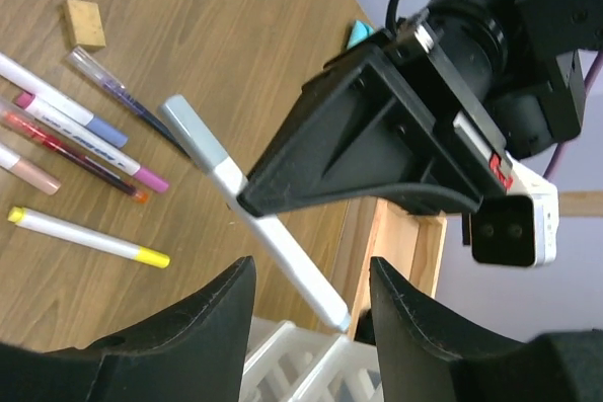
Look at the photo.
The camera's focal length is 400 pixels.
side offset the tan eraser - 6.9 inches left
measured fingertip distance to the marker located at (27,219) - 9.3 inches
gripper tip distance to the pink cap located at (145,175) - 9.7 inches
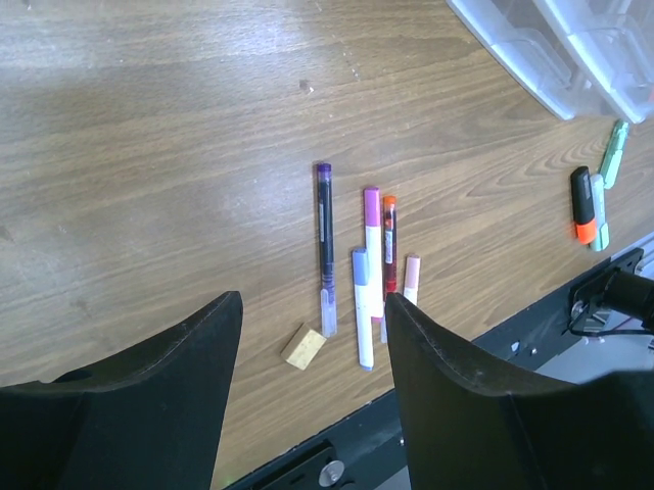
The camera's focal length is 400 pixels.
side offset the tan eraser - 0.5 inches left
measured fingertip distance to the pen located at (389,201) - 7.8 inches
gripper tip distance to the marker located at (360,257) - 7.2 inches
